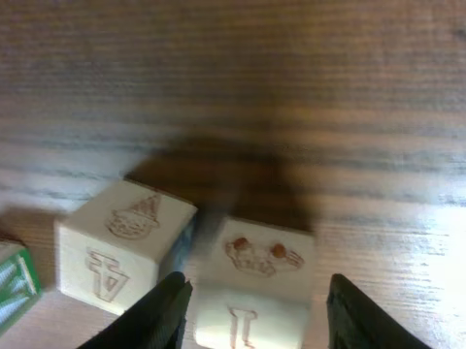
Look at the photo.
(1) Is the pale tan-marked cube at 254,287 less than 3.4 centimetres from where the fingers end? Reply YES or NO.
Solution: YES
